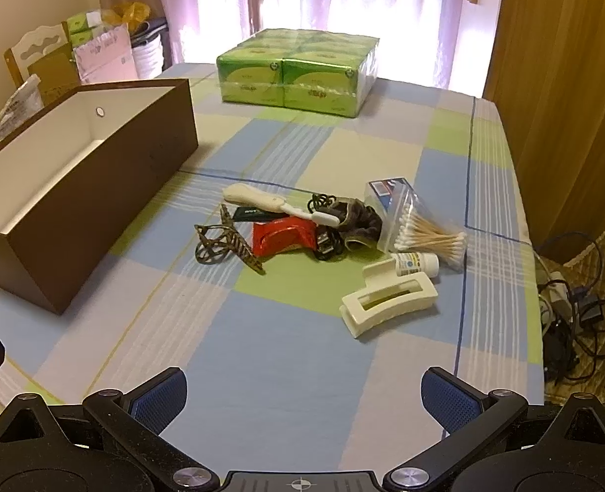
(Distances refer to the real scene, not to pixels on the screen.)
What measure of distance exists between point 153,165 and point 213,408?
1.023 ft

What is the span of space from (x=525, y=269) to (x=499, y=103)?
19.82 inches

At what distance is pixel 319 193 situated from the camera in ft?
1.500

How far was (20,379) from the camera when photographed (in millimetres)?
270

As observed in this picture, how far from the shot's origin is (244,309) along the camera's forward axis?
335mm

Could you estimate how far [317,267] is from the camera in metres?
0.371

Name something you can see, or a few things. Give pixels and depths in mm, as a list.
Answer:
- brown box [68,215]: 314 mm

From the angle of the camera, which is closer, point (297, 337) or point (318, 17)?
point (297, 337)

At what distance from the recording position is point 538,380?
272 millimetres

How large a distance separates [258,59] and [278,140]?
0.167m

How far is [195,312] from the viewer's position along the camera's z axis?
33.3 centimetres

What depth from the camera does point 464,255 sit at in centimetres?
35.8

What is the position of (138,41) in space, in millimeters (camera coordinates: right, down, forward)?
(-713, -928, 1352)

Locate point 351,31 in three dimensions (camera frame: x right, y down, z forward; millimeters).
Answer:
(219, -955, 1437)

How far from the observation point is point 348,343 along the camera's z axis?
1.016 feet

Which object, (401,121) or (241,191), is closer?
(241,191)

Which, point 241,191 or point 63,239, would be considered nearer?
point 63,239

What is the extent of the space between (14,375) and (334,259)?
355 millimetres
